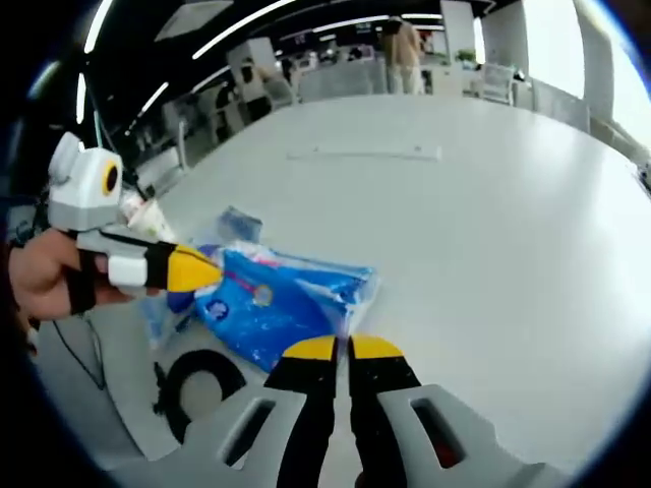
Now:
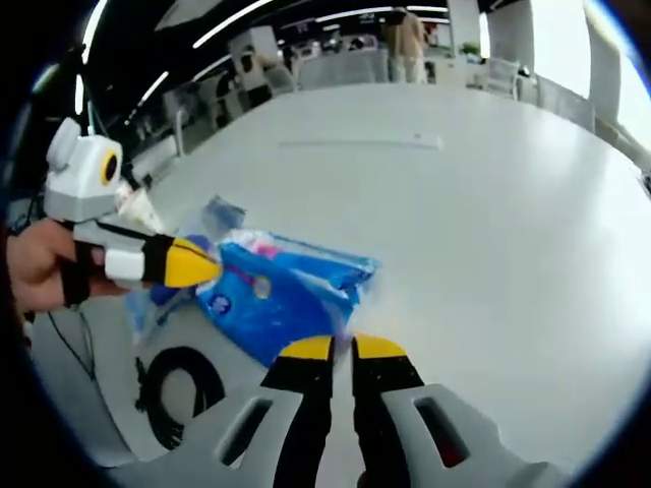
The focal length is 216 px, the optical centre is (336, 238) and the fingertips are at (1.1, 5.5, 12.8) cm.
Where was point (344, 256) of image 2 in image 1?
[344, 268]
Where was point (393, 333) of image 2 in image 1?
[393, 335]
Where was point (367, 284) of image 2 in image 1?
[364, 290]
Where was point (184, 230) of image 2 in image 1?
[199, 240]
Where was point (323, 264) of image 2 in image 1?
[324, 274]
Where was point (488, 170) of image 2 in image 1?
[484, 177]
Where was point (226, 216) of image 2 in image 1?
[243, 227]
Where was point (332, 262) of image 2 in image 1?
[332, 273]
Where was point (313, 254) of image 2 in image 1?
[314, 266]
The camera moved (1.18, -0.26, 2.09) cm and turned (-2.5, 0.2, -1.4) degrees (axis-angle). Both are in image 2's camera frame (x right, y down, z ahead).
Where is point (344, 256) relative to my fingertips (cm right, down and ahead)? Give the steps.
Same point in image 1: (344, 268)
Lens distortion: small
With the camera's turn undone = (344, 268) rotated by (2.5, -0.2, 1.4) degrees = (343, 259)
Parallax in y = 259 - 256 = 3 px, too small to triangulate
Depth by eye ~ 17.8 cm
Right of the camera = (x - centre x) * depth / focal length = (344 - 336) * 17.8 / 216 = 0.7 cm
Down from the camera = (y - centre y) * depth / focal length = (256 - 238) * 17.8 / 216 = 1.5 cm
Offset = (right, down, depth) - fingertips = (0.7, 1.5, 17.8) - (1.1, 5.5, 12.8) = (-0.4, -4.0, 5.0) cm
Would the fingertips close on that exact spot? no
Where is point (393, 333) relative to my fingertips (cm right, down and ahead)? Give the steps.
Same point in image 1: (393, 335)
Lens distortion: small
With the camera's turn undone = (393, 335) rotated by (2.5, -0.2, 1.4) degrees = (389, 325)
Parallax in y = 325 - 333 = -8 px, too small to triangulate
Depth by eye ~ 13.5 cm
Right of the camera ~ 3.9 cm
Down from the camera ~ 6.6 cm
Offset = (right, down, depth) - fingertips = (3.9, 6.6, 13.5) - (1.1, 5.5, 12.8) = (2.8, 1.1, 0.7) cm
Would the fingertips close on that exact spot? maybe
